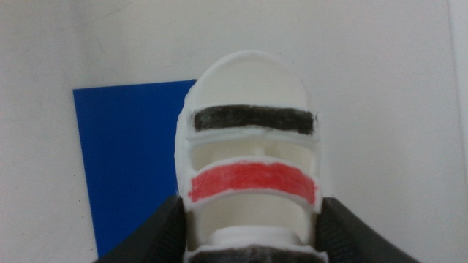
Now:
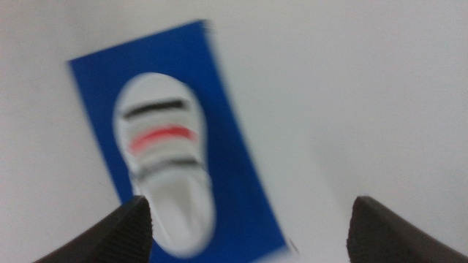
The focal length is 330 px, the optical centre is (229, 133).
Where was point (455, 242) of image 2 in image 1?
out of view
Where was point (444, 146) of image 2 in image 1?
hidden
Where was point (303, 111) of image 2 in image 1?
hidden
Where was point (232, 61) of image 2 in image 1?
hidden
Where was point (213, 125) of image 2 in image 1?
hidden
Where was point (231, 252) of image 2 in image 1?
out of view
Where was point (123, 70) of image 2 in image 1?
[118, 107]
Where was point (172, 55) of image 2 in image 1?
[163, 105]
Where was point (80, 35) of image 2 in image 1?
[89, 68]
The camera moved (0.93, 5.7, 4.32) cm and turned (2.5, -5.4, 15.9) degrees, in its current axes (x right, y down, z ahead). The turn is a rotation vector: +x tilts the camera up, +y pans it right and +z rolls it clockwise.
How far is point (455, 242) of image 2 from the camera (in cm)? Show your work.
Match in image 1: out of view, so can't triangulate
Estimated depth: about 26.7 cm
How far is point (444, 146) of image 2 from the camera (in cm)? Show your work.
Match in image 1: hidden, so can't triangulate
Estimated depth: about 27.0 cm
